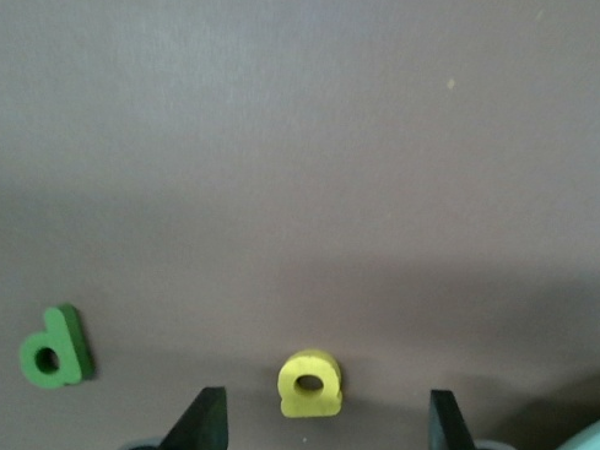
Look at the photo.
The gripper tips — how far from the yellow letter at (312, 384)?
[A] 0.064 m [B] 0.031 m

[B] 0.031 m

